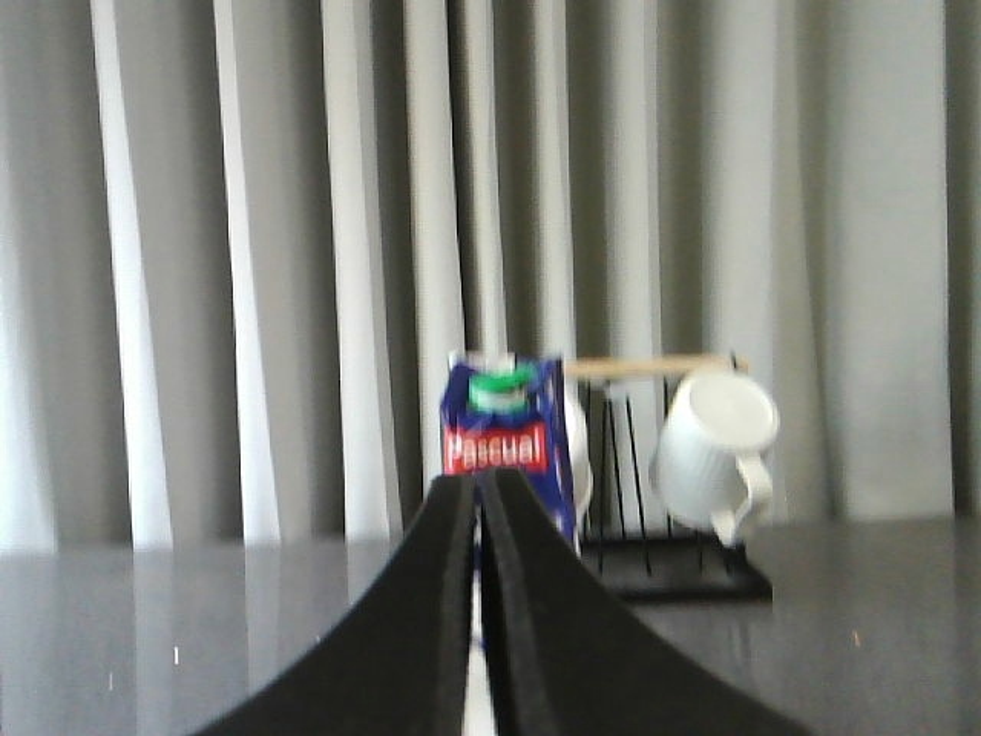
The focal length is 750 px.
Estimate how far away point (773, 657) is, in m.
0.491
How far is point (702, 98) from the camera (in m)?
0.782
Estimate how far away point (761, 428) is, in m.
0.549
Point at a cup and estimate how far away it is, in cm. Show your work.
Pixel: (710, 476)
Edge pixels: (696, 528), (746, 376)
Apparent size = sqrt((746 - 696)^2 + (528 - 376)^2) = 160 px
Real size ≈ 12.5 cm
Depth = focal length * real size / apparent size = 750 * 12.5 / 160 = 58.6 cm
